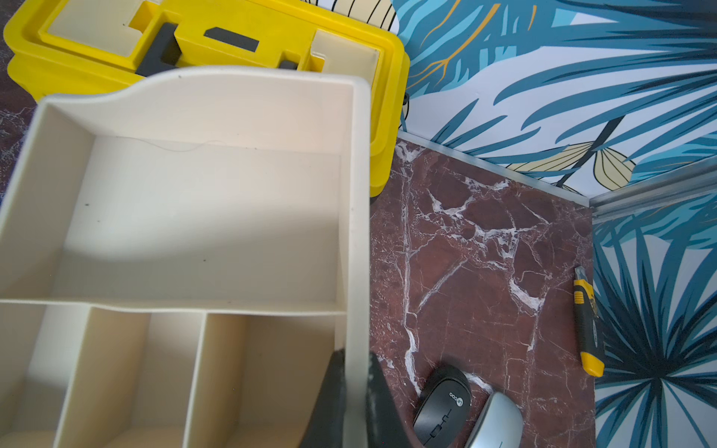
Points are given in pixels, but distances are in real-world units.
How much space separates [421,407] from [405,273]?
168 mm

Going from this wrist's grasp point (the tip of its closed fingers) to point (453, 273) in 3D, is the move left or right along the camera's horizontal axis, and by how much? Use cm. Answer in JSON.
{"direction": "right", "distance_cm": 16.4}

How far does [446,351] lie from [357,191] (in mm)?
375

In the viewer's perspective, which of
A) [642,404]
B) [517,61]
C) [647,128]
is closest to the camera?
[517,61]

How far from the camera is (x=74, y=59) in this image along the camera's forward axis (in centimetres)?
21.4

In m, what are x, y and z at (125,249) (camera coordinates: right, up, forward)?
(-0.127, -0.015, 0.141)

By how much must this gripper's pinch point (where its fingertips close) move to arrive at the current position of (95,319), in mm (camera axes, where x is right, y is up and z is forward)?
(-117, 9, 19)

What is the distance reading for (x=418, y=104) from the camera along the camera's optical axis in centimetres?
42.5

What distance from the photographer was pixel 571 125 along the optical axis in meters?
0.384

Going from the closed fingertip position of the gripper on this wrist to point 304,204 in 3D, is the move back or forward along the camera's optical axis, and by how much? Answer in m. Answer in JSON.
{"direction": "forward", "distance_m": 0.057}

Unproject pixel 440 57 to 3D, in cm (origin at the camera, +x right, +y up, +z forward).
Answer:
(12.1, 20.8, 34.5)

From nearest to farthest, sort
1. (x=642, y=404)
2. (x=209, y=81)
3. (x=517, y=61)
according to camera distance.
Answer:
1. (x=209, y=81)
2. (x=517, y=61)
3. (x=642, y=404)

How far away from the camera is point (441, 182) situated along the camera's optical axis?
0.449m

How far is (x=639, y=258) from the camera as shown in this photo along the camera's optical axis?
1.442 ft

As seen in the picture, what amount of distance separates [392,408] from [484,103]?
0.435m

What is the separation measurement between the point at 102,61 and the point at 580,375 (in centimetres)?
71.0

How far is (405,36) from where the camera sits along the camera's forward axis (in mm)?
331

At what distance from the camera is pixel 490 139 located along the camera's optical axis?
451mm

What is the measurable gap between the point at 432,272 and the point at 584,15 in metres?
0.334

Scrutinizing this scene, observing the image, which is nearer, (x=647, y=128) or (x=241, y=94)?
(x=241, y=94)

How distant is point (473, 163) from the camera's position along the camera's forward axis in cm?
48.3

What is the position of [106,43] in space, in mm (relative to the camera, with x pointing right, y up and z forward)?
(-218, 146, 222)

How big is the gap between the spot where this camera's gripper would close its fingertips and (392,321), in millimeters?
302

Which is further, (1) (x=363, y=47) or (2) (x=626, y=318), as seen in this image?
(2) (x=626, y=318)

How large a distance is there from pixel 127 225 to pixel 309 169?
10.7cm

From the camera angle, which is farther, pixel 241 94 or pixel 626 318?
pixel 626 318

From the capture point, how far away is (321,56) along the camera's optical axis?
0.255 metres
